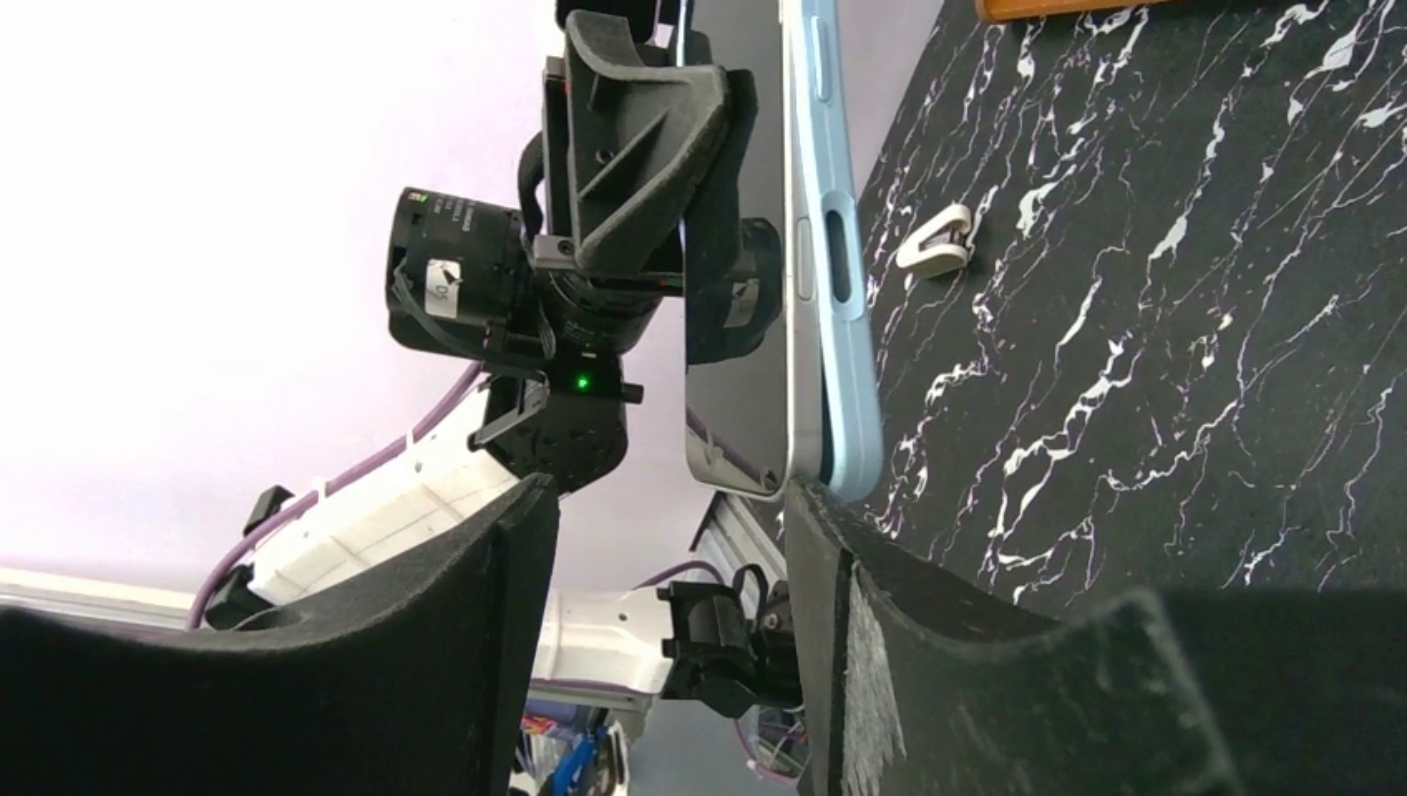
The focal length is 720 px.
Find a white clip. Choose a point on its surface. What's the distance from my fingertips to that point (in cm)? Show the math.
Where the fingertips would meet: pixel (666, 490), depth ≈ 14.9 cm
White clip: pixel (934, 252), depth ≈ 58.0 cm
Ahead = object depth − fingertip depth = 58.0 − 14.9 = 43.1 cm
Right of the fingertips ≈ 19.4 cm
Down from the fingertips ≈ -14.1 cm
Straight-line distance = √(ahead² + right² + down²) = √(43.1² + 19.4² + (-14.1)²) = 49.3 cm
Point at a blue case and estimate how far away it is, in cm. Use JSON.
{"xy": [818, 103], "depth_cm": 14.8}
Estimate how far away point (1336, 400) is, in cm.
32.0
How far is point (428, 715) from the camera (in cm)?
7.5
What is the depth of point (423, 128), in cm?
65.3
